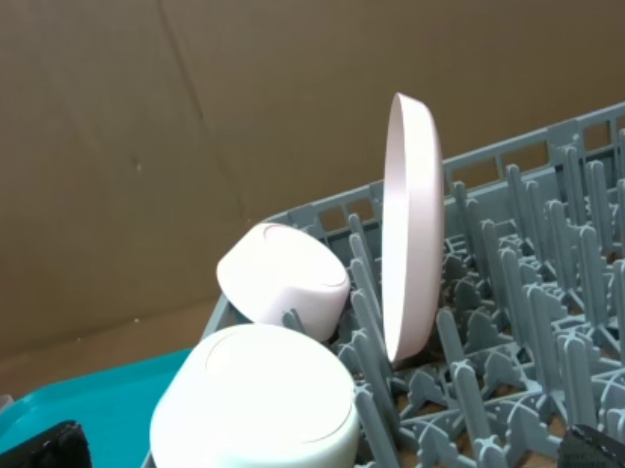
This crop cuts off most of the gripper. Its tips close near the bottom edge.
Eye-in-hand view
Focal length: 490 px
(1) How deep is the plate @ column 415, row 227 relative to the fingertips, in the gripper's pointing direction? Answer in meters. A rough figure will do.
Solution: 0.18 m forward.
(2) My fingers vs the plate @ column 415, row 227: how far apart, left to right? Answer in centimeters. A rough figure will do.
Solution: Around 5 cm right.
